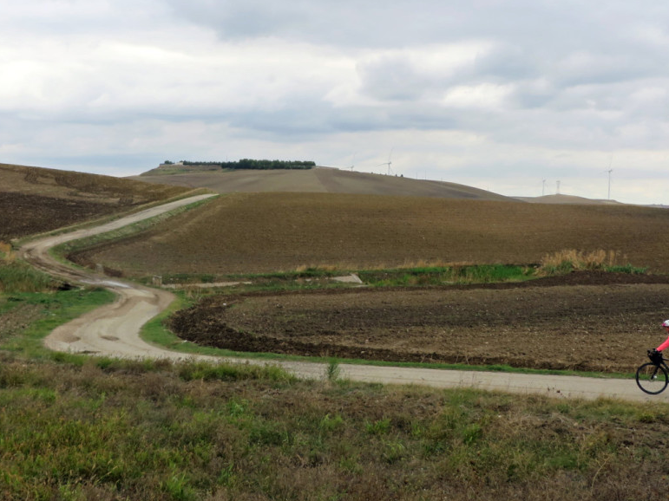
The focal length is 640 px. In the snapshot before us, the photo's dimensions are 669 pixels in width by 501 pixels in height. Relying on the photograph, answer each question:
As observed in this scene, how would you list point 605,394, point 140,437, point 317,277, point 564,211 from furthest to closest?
point 564,211
point 317,277
point 605,394
point 140,437

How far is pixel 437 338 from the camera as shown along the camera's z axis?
23.6 meters

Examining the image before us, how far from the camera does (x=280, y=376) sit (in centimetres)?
1579

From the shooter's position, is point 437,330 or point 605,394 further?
point 437,330

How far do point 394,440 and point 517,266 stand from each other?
38295 mm

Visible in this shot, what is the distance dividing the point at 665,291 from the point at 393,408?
2856 centimetres

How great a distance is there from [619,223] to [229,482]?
2390 inches

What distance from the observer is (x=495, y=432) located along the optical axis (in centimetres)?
1056

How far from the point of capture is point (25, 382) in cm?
1338

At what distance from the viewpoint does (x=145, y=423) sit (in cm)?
1031

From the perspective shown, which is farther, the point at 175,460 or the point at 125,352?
the point at 125,352

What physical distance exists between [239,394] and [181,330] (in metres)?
13.2

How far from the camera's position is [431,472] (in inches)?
346

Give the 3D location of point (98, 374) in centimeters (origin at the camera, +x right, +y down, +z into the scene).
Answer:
(-528, 276, 1477)

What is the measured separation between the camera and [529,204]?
78.0 metres

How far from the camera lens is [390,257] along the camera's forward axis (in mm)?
49385

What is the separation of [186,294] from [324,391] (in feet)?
79.0

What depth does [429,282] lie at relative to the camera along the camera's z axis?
42.3m

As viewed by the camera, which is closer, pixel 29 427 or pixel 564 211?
pixel 29 427

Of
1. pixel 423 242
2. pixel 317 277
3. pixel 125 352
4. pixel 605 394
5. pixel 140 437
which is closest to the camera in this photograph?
pixel 140 437

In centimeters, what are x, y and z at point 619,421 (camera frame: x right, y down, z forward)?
(520, 311, 1161)

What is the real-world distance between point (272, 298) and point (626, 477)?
26.8 metres

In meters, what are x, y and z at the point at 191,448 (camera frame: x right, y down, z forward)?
(-2.01, 2.78, 9.27)
